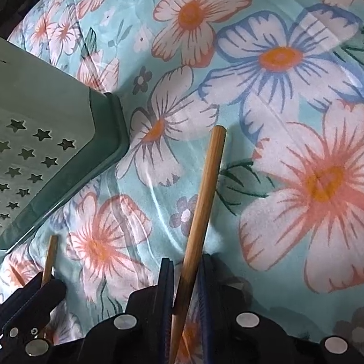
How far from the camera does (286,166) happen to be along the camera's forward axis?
0.104 metres

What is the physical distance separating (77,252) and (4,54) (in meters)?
0.122

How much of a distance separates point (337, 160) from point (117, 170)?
112 mm

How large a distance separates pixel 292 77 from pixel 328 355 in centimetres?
9.9

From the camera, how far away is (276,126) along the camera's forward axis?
10.8cm

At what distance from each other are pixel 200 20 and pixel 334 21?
0.073 metres

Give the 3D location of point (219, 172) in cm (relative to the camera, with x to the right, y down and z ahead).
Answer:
(1.6, -0.4, 12.1)

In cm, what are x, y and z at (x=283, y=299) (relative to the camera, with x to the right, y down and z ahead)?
(3.6, 4.1, 9.1)

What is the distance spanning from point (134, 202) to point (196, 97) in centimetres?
6.0

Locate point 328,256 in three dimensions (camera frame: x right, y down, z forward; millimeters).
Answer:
(50, 25, 86)

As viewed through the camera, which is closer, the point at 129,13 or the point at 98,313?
the point at 98,313

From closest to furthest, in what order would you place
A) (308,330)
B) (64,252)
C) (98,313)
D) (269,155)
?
(308,330) → (269,155) → (98,313) → (64,252)

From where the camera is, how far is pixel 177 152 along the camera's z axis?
0.135 metres

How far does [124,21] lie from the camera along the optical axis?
0.610ft

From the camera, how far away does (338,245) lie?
0.085 m

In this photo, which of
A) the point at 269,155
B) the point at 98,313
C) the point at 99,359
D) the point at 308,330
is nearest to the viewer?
the point at 99,359

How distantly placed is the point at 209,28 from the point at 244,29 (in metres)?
0.022

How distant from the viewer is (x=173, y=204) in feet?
0.429

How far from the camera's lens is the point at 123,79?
18.0 centimetres

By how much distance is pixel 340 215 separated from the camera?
8.7cm

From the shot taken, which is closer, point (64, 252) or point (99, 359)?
point (99, 359)

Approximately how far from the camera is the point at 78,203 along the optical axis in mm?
170

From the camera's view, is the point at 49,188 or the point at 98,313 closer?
the point at 98,313
